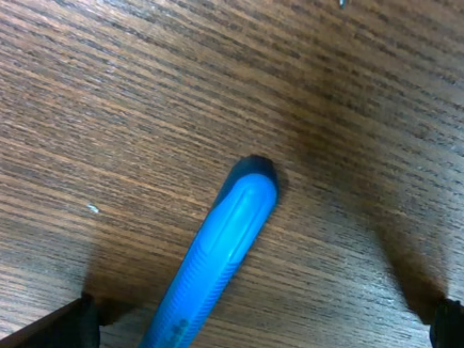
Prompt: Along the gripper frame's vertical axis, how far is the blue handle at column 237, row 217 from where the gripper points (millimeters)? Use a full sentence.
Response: From the hand camera's perspective, the blue handle is offset from the gripper centerline by 39 millimetres up.

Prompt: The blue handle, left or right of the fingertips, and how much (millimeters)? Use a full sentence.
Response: Measured left/right from the fingertips, the blue handle sits 5 millimetres left.

